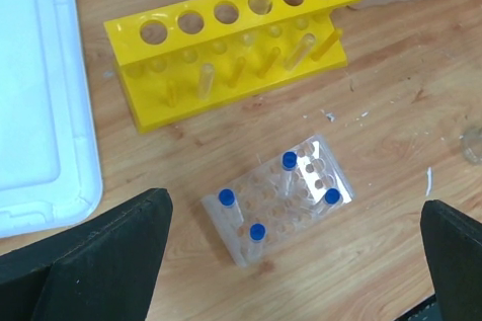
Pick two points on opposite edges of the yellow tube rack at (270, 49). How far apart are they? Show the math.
Actual size ≈ 22.7 cm
Opposite edges: (121, 78), (328, 16)
Size in the image = sqrt((328 - 121)^2 + (78 - 16)^2) = 216 px
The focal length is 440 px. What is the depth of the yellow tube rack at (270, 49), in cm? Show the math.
Depth = focal length * actual size / size in the image = 440 * 22.7 / 216 = 46.2 cm
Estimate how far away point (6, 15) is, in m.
0.411
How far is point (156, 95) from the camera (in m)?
0.426
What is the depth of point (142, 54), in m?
0.351
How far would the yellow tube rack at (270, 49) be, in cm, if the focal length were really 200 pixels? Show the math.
Depth = focal length * actual size / size in the image = 200 * 22.7 / 216 = 21.0 cm
